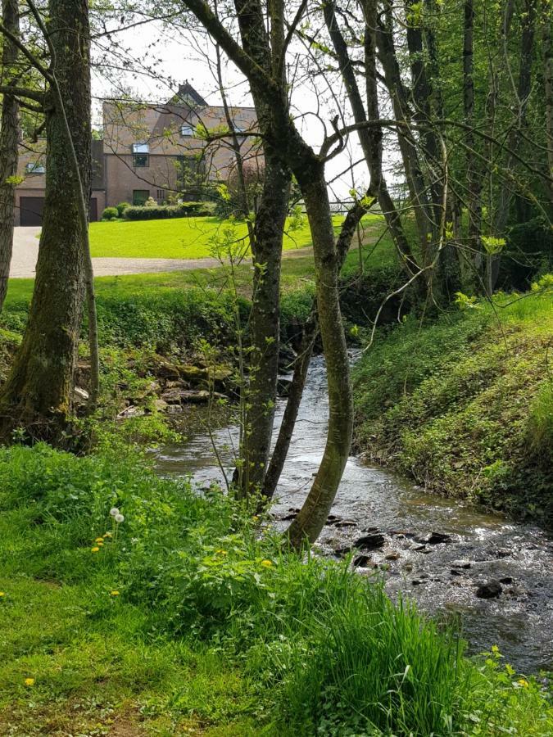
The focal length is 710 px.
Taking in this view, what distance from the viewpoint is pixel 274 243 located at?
6.91 m

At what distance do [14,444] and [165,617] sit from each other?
5.24m

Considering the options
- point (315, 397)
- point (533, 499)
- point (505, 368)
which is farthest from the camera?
point (315, 397)

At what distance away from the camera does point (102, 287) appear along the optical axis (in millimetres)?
20719

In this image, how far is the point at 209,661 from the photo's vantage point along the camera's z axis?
12.5 feet

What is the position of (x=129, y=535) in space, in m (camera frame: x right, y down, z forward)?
(-1.09, 1.25, 5.26)

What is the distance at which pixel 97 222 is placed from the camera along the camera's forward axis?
55.7 metres

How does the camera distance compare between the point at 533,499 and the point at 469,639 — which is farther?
the point at 533,499

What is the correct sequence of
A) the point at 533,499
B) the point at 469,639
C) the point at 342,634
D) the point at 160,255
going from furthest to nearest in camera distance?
the point at 160,255
the point at 533,499
the point at 469,639
the point at 342,634

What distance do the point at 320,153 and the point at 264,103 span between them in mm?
1953

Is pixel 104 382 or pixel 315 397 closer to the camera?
pixel 104 382

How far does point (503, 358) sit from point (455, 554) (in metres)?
5.54

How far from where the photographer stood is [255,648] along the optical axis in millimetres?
3803

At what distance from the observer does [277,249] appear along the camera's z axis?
695 cm

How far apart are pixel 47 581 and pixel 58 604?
1.50 feet

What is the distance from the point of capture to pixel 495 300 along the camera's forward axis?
32.5 ft

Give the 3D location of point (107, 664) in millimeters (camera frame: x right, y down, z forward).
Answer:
(-902, 1584, 3773)

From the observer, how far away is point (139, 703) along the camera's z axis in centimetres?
347

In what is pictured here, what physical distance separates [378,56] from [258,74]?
10.7 meters

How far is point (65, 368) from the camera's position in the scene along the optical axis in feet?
31.9

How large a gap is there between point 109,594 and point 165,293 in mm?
16271

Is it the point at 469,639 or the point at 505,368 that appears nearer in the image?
the point at 469,639

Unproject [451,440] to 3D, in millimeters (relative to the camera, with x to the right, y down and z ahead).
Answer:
(2653, 1102, 10727)
